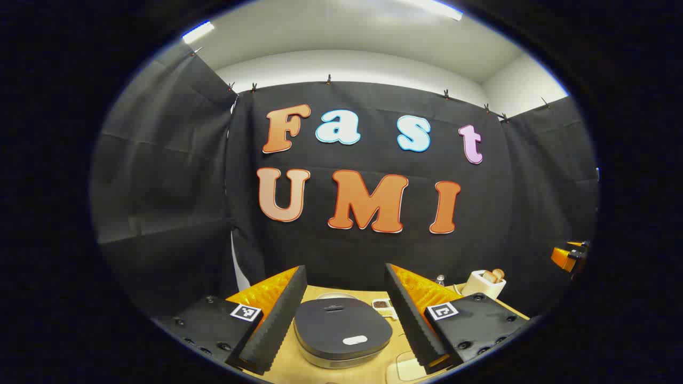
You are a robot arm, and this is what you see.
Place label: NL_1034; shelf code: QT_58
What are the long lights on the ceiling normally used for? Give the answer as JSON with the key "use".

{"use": "lighting up the room"}

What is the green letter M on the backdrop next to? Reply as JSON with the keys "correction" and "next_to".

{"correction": "The letter M is orange, not green.", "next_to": "the letters U and I"}

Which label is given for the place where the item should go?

The label given for the place is NL_1034.

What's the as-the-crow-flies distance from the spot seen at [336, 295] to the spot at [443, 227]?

67.3 cm

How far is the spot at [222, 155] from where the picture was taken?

86.3 cm

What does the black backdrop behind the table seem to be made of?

It seems to be made of fabric.

